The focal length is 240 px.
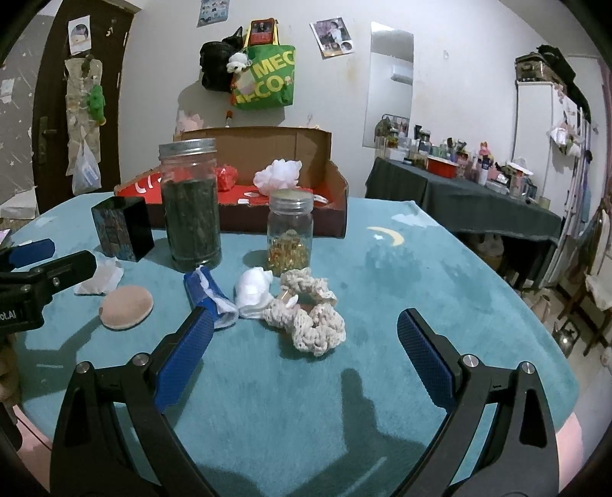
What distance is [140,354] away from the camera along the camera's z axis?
0.064 m

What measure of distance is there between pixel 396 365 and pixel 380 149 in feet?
4.664

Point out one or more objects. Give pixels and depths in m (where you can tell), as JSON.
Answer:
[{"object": "cluttered dark table", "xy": [467, 195], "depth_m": 0.759}, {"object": "blue-and-white pack", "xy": [209, 296], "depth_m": 0.167}, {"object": "cream knitted scrunchie", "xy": [310, 315]}, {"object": "rolled white cloth", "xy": [253, 293], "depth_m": 0.175}]

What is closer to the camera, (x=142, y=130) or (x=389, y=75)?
(x=389, y=75)

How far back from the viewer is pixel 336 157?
4.469ft

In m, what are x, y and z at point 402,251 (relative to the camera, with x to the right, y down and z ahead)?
(0.130, 0.010, 0.294)

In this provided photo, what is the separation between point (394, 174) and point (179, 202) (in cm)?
107.3

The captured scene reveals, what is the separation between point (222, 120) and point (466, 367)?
1534mm

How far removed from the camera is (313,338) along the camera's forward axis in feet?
0.445

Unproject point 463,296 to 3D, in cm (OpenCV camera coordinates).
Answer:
(16.8, 5.5, 20.4)

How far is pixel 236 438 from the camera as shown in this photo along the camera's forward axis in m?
0.086

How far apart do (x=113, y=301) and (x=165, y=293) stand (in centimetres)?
5.3

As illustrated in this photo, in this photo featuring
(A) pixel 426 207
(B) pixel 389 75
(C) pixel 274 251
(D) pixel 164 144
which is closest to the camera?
(D) pixel 164 144

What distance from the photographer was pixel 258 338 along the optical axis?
6.10 inches

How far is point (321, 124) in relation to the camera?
1.272m

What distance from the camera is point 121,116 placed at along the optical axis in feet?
3.801

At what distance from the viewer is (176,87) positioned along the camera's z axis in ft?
3.662

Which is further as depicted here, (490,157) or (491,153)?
(491,153)
